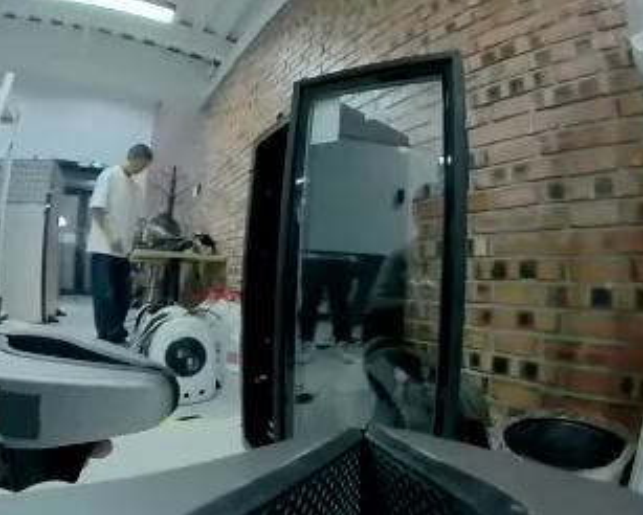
Prompt: What's the length of the vector from point (296,220) to point (252,174)? (in cm) No need to be exact. Don't use digits.
Response: Forty-three centimetres.

Prompt: What's the length of the vector from point (560,350) to point (315,137)? (in cm) No need to be exact. Don't use digits.
Response: Seventy-two centimetres.

Prompt: What's the length of the vector from point (589,24) to point (484,168)? (in cm) No need to be exact. Don't use digits.
Response: Forty-seven centimetres.

